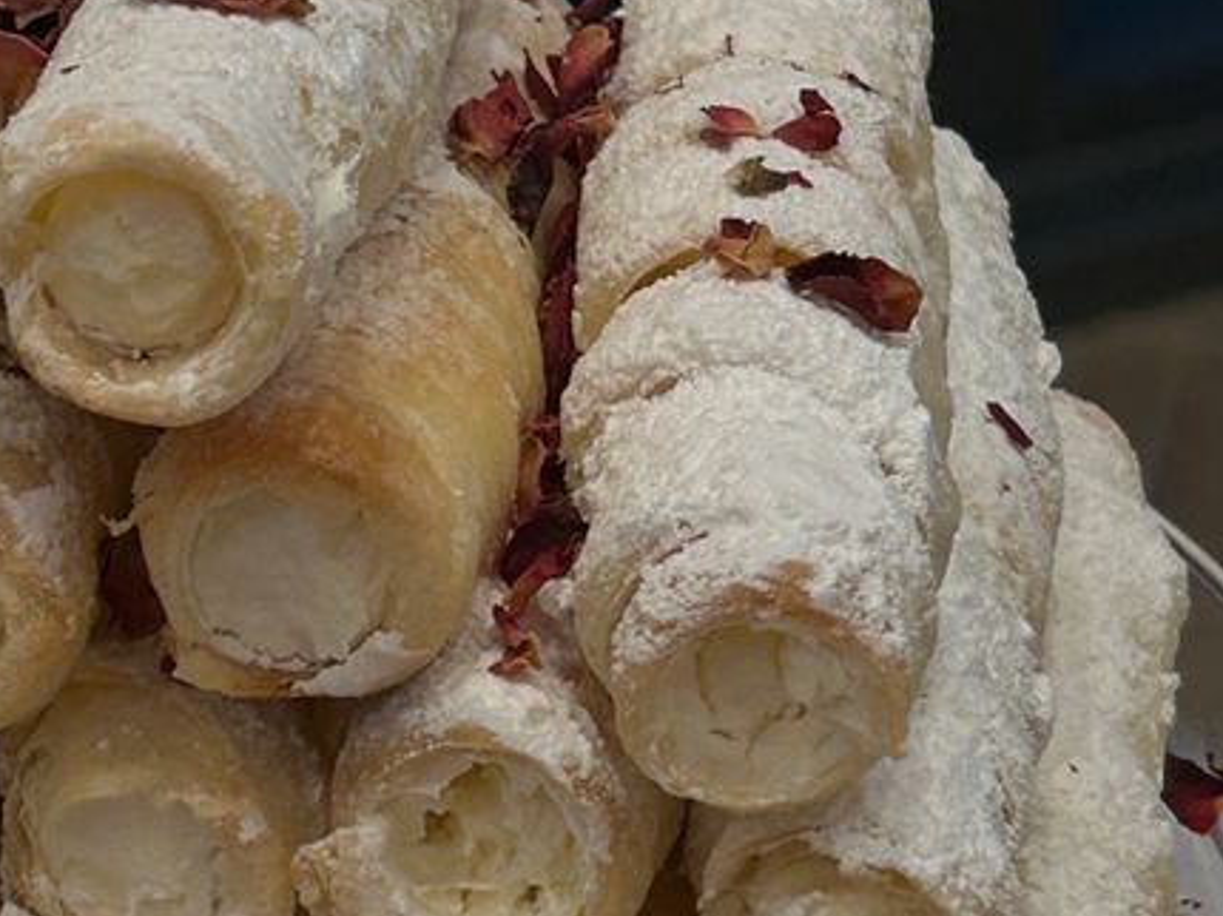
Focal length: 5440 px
Would you say the white cream filling at (135, 263) lies more than 10 in from where the camera is? Yes or no? Yes
Would you say the spot at (755, 903) lies more than 40 in from where the camera is? Yes or no? No
Would you say the spot at (152, 869) lies more than 50 in from where the camera is? Yes or no? No
Would you say the spot at (775, 223) lies more than 10 in from where the camera is? Yes or no? Yes
